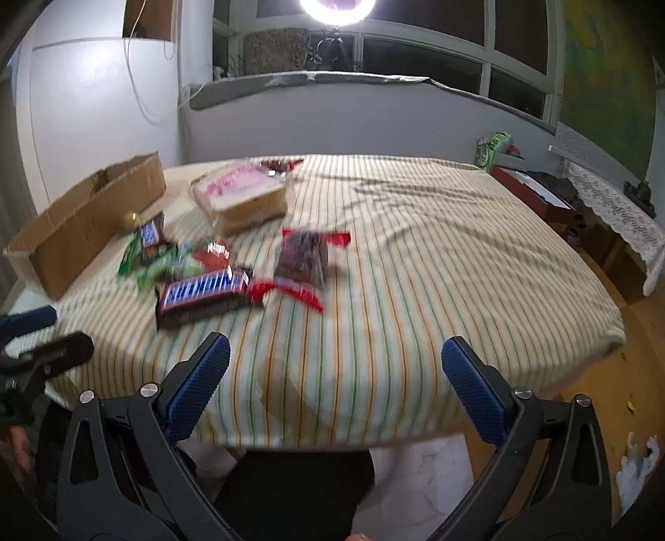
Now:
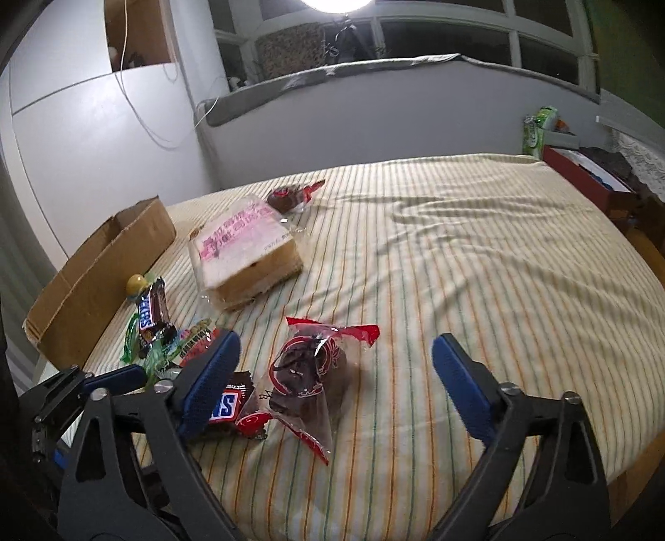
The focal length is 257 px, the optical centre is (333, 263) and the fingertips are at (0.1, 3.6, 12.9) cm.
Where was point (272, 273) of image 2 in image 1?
[267, 210]
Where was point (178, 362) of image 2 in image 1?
[190, 257]
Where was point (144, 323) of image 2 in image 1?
[147, 241]
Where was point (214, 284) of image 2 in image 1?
[223, 208]
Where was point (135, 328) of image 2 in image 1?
[136, 246]
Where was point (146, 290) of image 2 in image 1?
[142, 223]
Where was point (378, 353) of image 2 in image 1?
[348, 258]
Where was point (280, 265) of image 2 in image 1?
[273, 205]
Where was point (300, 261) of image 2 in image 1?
[286, 205]
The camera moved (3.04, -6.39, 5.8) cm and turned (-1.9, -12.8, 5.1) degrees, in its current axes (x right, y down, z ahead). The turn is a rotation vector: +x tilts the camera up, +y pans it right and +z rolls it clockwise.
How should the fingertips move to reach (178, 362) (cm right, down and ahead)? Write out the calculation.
Match in image 1: (190, 257)
Lens distortion: too large to triangulate
Depth by eye ≈ 13.1 cm
Right of the camera ≈ -9.7 cm
Down from the camera ≈ 6.2 cm
From the fingertips = (right, down, depth) - fingertips = (-9.7, 6.2, 13.1) - (0.1, 3.6, 12.9) = (-9.8, 2.6, 0.2) cm
Between the fingers? no
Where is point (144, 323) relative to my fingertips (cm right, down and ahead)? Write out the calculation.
Match in image 1: (147, 241)
Lens distortion: too large to triangulate
Depth by eye ≈ 16.3 cm
Right of the camera ≈ -15.4 cm
Down from the camera ≈ 4.9 cm
From the fingertips = (right, down, depth) - fingertips = (-15.4, 4.9, 16.3) - (0.1, 3.6, 12.9) = (-15.5, 1.3, 3.4) cm
Between the fingers? no
